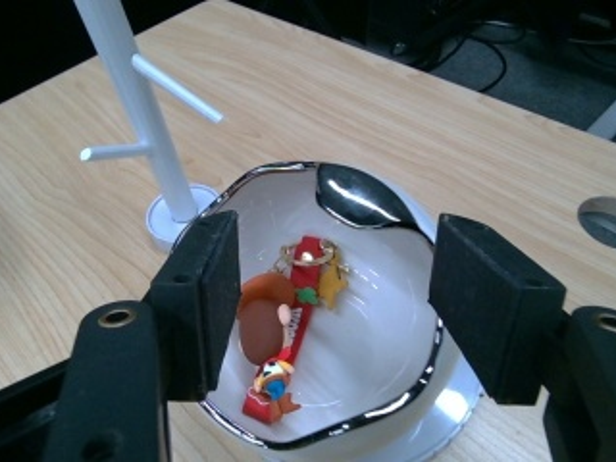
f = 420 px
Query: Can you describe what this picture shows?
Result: A black gripper is positioned over a white bowl with a shiny silver rim, which holds a red keychain with a cartoon figure and sits on a light wooden table beside a white stand with pegs.
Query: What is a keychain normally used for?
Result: A keychain is normally used to hold keys together and make them easier to carry and find.
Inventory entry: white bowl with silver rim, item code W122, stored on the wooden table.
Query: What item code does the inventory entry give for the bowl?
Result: The item code given for the bowl is W122.
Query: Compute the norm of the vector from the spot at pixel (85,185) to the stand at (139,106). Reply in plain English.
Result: Taking depth into account, the spot at pixel (85,185) and the stand at (139,106) are 16.4 cm apart.
